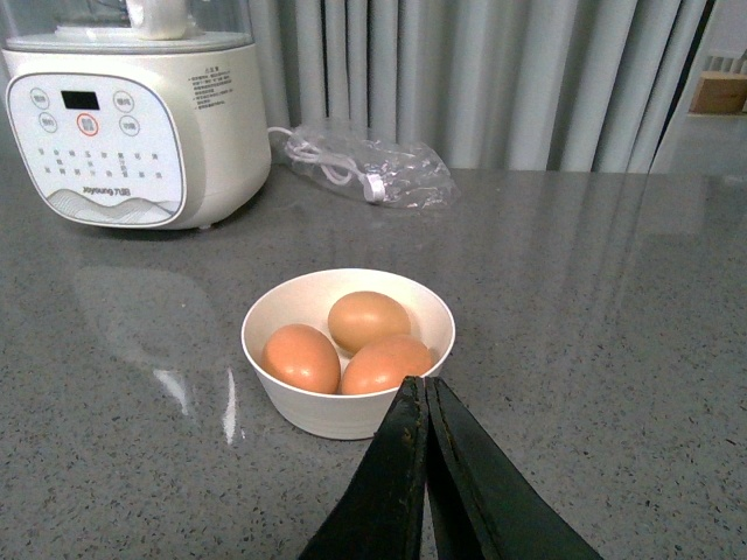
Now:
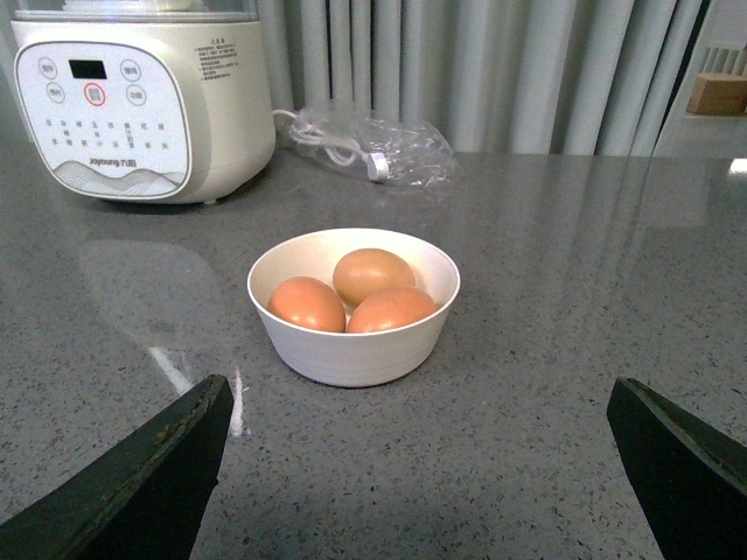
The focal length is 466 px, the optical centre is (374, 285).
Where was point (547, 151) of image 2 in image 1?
[545, 164]
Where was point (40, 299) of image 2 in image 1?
[33, 338]
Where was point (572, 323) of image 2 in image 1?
[567, 365]
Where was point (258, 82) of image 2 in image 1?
[253, 105]
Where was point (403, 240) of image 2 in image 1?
[398, 282]
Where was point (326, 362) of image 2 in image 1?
[320, 419]
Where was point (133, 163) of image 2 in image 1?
[127, 192]
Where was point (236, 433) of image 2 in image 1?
[230, 492]
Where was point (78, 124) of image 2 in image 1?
[71, 153]
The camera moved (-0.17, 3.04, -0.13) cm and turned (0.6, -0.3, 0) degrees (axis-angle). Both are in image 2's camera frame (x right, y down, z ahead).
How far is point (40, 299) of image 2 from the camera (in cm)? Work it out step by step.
Match in image 1: (33, 338)
Lens distortion: small
Corrected for the turn = (33, 338) rotated by (-0.6, 0.3, 0) degrees = (36, 343)
Parallax in y = 343 - 299 = 44 px
Pixels from centre = 343 - 285 = 58 px
Depth = (focal length · move down - pixels from centre · move ahead) / parallax = (466 · 3.04 - 58 · (-0.13)) / 44 = (1416.64 - (-7.54)) / 44 = 1424.18 / 44 = 32.4 cm
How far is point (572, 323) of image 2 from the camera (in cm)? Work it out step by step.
Match in image 1: (567, 365)
Lens distortion: small
Corrected for the turn = (567, 365) rotated by (-0.6, 0.3, 0) degrees = (570, 370)
Parallax in y = 370 - 323 = 47 px
Pixels from centre = 370 - 285 = 85 px
Depth = (focal length · move down - pixels from centre · move ahead) / parallax = (466 · 3.04 - 85 · (-0.13)) / 47 = (1416.64 - (-11.05)) / 47 = 1427.69 / 47 = 30.4 cm
